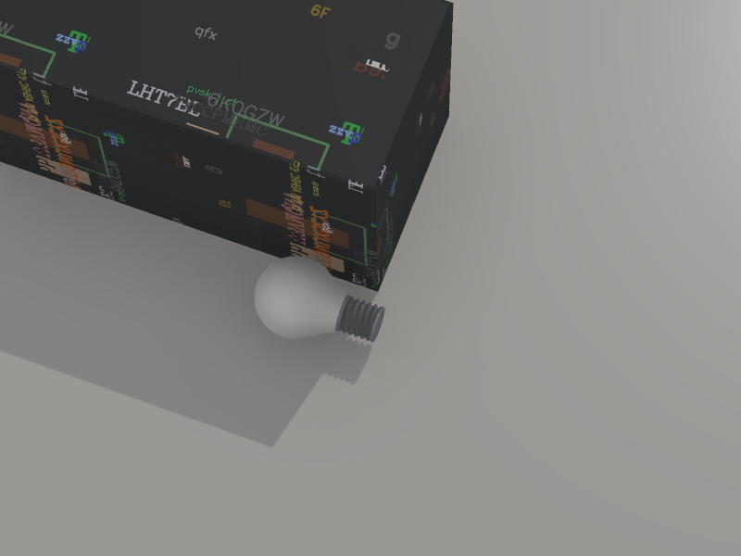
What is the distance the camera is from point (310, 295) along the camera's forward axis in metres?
0.760

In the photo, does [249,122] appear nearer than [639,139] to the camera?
Yes

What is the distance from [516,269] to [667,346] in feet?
0.174

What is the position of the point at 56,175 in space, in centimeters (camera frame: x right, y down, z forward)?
(-10.0, -3.3, 79.7)

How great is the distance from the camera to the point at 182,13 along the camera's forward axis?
73.6cm

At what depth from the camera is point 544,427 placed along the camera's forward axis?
768 mm

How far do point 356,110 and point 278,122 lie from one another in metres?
0.023

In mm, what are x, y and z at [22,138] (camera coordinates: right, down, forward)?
(-108, -43, 778)

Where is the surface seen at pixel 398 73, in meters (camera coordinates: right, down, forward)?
(0.008, -0.059, 0.728)

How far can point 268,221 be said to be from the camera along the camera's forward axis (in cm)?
76.6

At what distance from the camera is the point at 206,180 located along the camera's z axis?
754 millimetres

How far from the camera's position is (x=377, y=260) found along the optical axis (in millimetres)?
762

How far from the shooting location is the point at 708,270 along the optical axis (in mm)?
788

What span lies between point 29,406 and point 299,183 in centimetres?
11.7

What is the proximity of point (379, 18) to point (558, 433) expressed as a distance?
0.139m

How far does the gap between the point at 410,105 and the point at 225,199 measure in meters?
0.072

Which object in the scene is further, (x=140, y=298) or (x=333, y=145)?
(x=140, y=298)

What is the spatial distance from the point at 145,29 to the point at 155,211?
0.257 feet

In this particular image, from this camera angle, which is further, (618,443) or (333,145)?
(618,443)

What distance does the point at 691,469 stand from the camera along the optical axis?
76.3 cm

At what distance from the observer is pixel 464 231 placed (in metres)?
0.794
